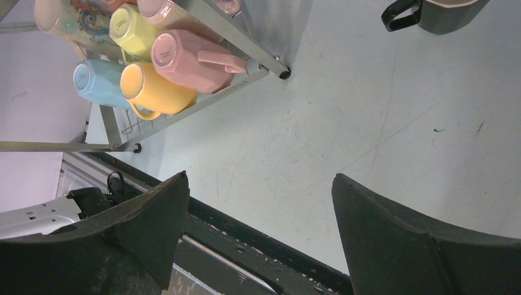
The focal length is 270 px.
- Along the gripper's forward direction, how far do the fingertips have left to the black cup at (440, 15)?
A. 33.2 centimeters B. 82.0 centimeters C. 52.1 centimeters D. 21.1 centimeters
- D. 21.1 centimeters
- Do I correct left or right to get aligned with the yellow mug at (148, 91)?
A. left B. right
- A. left
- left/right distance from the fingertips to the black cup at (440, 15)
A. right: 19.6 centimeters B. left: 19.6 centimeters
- A. right: 19.6 centimeters
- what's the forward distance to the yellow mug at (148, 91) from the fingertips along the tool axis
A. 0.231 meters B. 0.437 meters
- A. 0.231 meters
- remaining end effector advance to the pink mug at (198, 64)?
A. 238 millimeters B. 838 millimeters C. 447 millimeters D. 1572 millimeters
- A. 238 millimeters
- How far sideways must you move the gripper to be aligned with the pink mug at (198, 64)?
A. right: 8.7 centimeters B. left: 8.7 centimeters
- B. left: 8.7 centimeters
